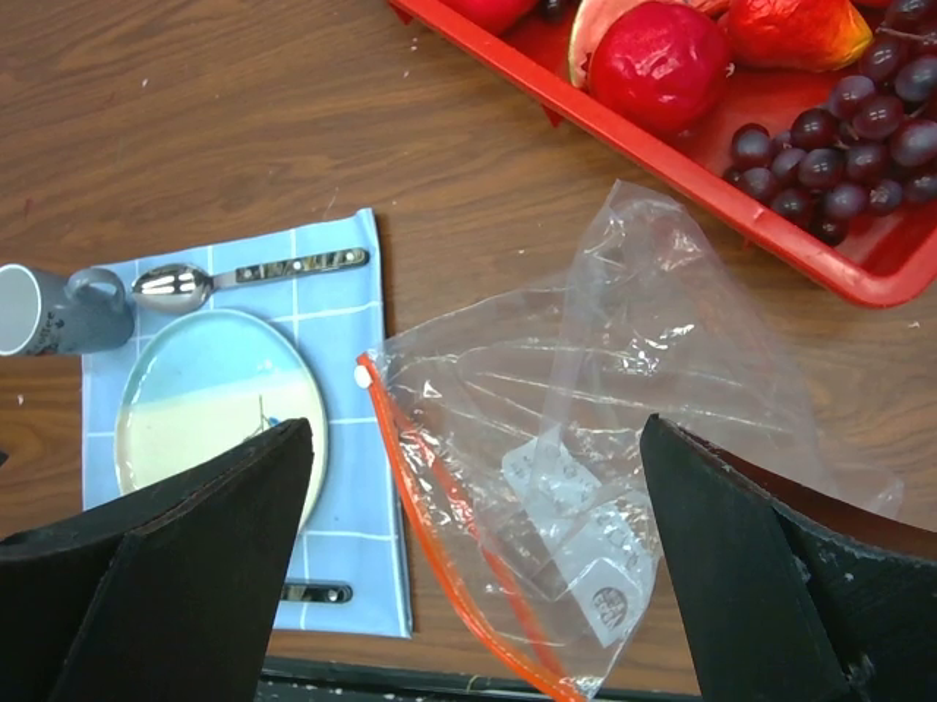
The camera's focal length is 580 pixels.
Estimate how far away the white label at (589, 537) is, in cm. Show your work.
Real size: about 12.3 cm
Opposite edges: (532, 440), (638, 620)
Apparent size = sqrt((638 - 532)^2 + (620 - 440)^2) = 209 px
Depth = focal length * real size / apparent size = 580 * 12.3 / 209 = 34.1 cm
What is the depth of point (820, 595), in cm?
7.1
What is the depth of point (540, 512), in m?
0.375
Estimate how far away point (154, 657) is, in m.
0.078
